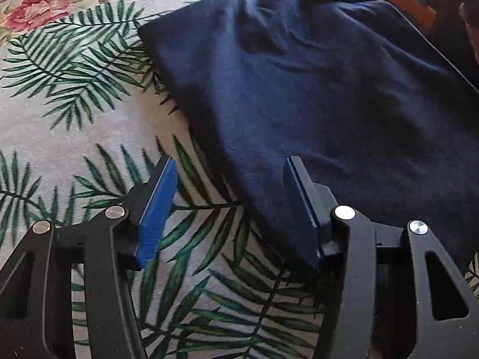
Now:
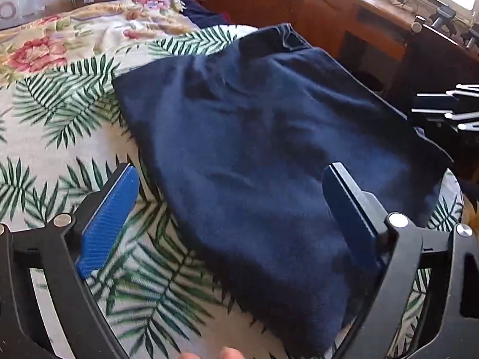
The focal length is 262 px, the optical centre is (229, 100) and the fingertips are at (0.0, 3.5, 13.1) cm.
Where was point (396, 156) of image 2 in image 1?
[472, 134]
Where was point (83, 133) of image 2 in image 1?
[103, 105]
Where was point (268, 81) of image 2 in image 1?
[340, 34]
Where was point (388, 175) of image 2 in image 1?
[468, 156]
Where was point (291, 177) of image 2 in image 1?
[389, 158]
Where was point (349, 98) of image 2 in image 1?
[425, 62]
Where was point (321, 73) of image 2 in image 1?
[393, 30]
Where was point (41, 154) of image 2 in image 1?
[45, 140]
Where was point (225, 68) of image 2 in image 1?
[286, 15]
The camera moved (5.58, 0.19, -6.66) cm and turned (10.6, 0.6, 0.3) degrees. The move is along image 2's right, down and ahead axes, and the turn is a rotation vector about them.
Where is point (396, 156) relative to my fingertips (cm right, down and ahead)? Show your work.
Same point in image 1: (472, 134)
Lens distortion: too large to triangulate
Depth ≈ 22.3 cm
Right of the camera ≈ 17.1 cm
Down from the camera ≈ 5.7 cm
Offset = (right, down, depth) - fingertips = (17.1, 5.7, 22.3) - (0.0, 3.5, 13.1) = (17.1, 2.2, 9.2) cm
Between the fingers? no
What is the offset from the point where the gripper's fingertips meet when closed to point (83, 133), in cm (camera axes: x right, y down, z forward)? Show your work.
Same point in image 1: (103, 105)
Lens distortion: too large to triangulate
Depth ≈ 22.9 cm
Right of the camera ≈ -14.4 cm
Down from the camera ≈ 3.2 cm
Offset = (right, down, depth) - fingertips = (-14.4, 3.2, 22.9) - (0.0, 3.5, 13.1) = (-14.4, -0.3, 9.8) cm
Between the fingers? no
